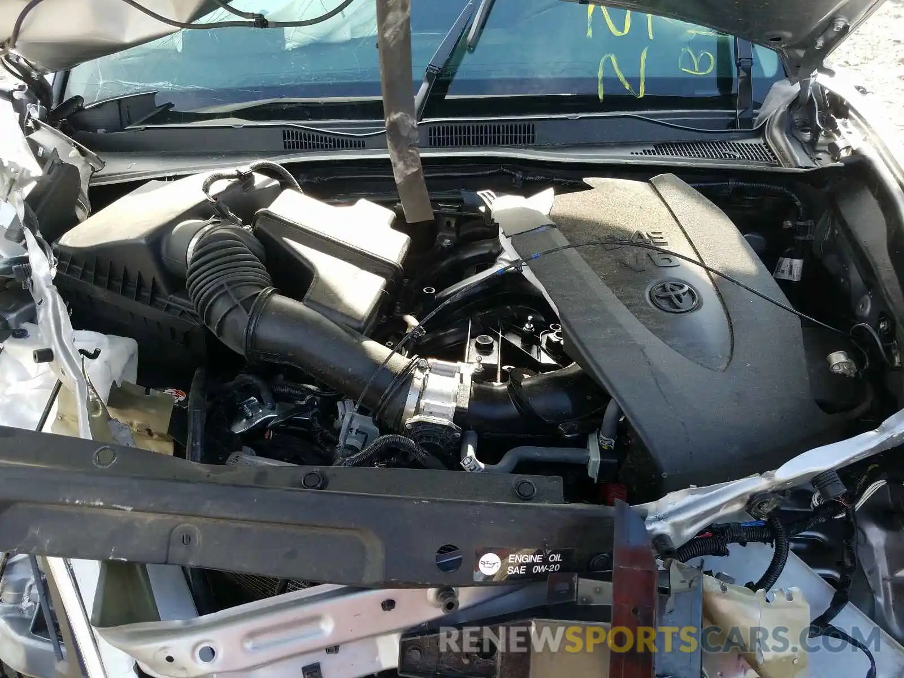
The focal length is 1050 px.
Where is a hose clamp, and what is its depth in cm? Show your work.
Position in the image: (437, 401)
Endpoints: (427, 442), (446, 361)
Apparent size = sqrt((446 - 427)^2 + (442 - 361)^2) = 83 px
True size: about 10.1 cm
Depth = focal length * true size / apparent size = 1050 * 10.1 / 83 = 127.8 cm
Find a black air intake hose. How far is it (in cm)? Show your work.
Position in the image: (349, 352)
Endpoints: (186, 284), (602, 411)
Apparent size = sqrt((602 - 186)^2 + (411 - 284)^2) = 435 px
True size: about 53.6 cm
Depth = focal length * true size / apparent size = 1050 * 53.6 / 435 = 129.4 cm
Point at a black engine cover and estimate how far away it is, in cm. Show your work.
Position in the image: (676, 329)
Endpoints: (569, 194), (781, 462)
Apparent size = sqrt((781 - 569)^2 + (462 - 194)^2) = 342 px
True size: about 41.5 cm
Depth = focal length * true size / apparent size = 1050 * 41.5 / 342 = 127.4 cm
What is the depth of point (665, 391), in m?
1.210
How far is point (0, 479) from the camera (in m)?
1.098
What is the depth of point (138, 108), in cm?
175.8
